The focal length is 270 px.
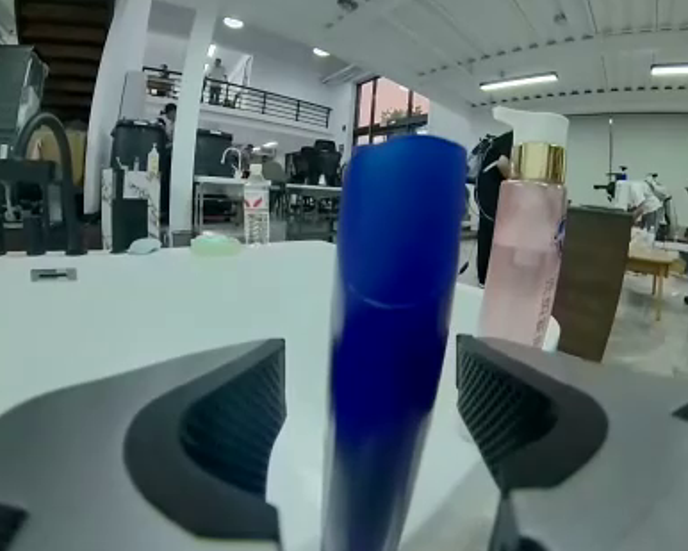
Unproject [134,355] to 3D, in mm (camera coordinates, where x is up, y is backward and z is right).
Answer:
(-98, -267, -229)

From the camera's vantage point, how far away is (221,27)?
413.7 centimetres

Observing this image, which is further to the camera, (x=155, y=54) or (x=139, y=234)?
(x=155, y=54)

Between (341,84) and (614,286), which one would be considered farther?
(341,84)

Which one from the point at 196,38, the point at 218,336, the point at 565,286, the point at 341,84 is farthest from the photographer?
the point at 341,84

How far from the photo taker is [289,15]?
2184 millimetres

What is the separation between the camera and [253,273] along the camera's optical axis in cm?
55.7

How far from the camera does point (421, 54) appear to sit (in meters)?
2.828

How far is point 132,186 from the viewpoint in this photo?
5.612 ft

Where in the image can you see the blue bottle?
(393, 348)

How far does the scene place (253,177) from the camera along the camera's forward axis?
2.268 ft

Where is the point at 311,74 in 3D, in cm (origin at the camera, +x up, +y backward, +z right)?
(488.4, -545.7, -93.1)

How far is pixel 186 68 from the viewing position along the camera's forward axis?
73.42 inches

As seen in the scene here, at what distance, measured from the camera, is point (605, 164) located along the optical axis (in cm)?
311.9

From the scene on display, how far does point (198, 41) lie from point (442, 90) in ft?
13.067

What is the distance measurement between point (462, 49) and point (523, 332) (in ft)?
13.297

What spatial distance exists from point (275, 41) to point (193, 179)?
519.0 centimetres

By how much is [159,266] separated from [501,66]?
447.9 cm
